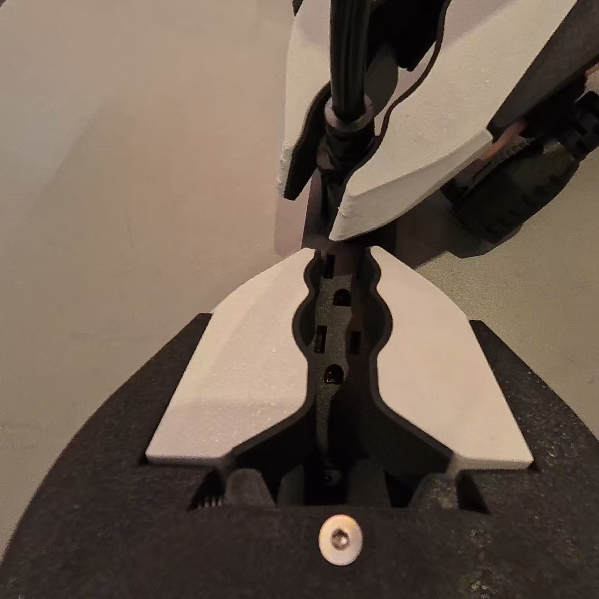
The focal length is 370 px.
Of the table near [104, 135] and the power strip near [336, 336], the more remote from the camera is the table.
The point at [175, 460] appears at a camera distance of 6.7 cm.
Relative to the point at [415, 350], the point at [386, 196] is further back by 2.4 cm.
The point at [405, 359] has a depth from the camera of 8.1 cm.
